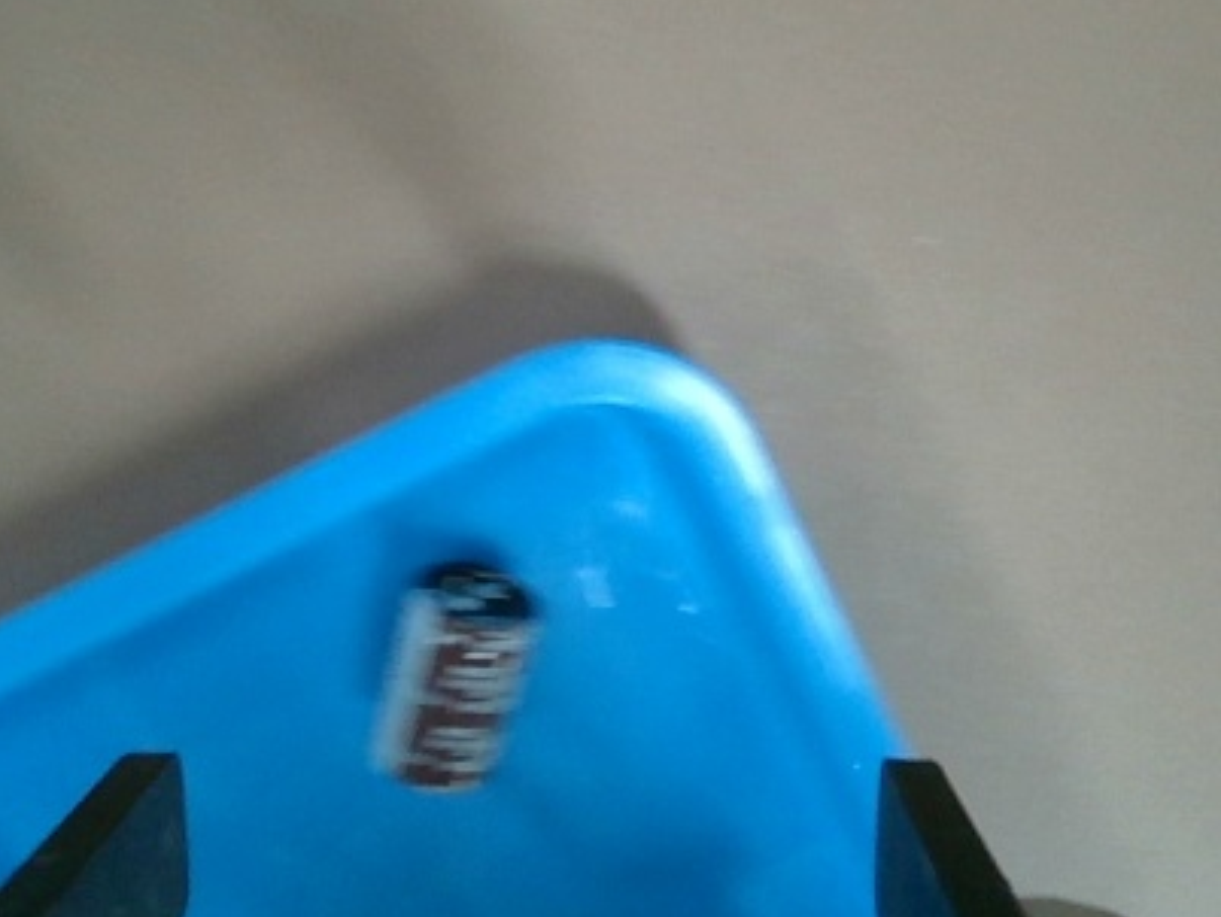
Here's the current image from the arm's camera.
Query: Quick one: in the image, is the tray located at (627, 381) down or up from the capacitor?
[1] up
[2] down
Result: [1]
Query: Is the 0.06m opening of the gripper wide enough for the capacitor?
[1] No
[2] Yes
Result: [2]
